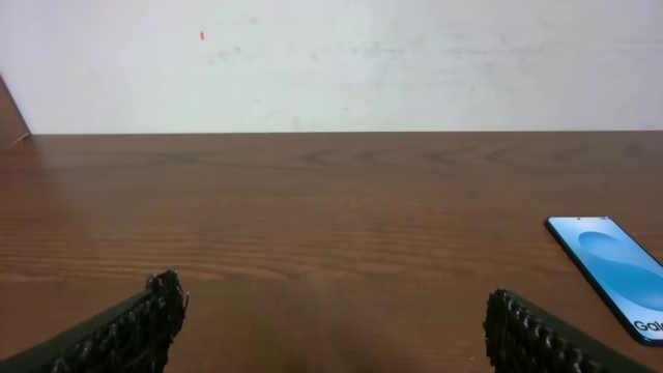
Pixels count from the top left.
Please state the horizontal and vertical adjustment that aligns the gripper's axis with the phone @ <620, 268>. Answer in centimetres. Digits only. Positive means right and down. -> [27.4, 13.8]
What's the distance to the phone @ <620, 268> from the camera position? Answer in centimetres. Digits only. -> 31.8
